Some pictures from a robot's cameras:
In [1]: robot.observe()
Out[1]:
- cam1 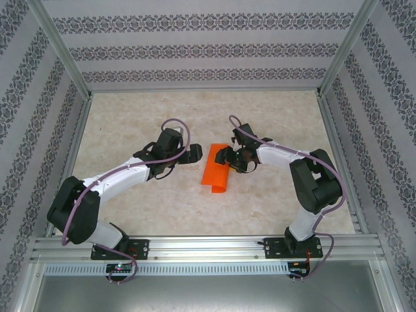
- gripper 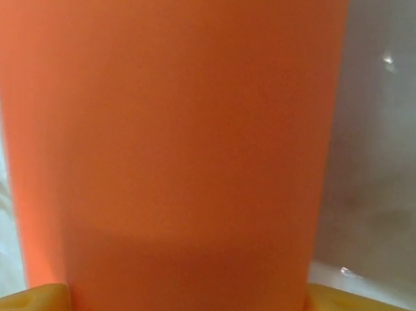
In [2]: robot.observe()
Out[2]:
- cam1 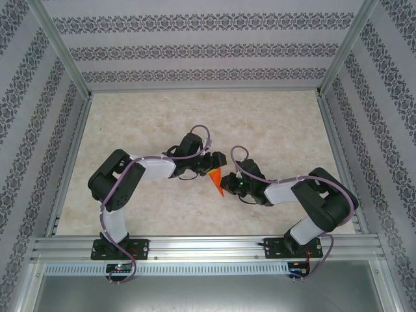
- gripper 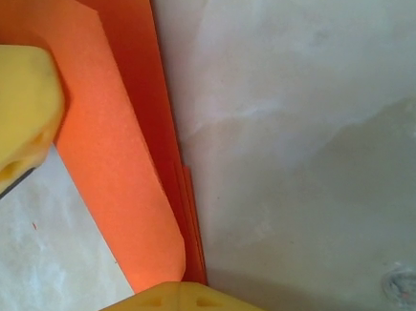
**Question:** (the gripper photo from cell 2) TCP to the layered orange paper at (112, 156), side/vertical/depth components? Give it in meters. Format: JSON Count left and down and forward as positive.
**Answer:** {"left_m": 0.018, "down_m": -0.031, "forward_m": 0.019}

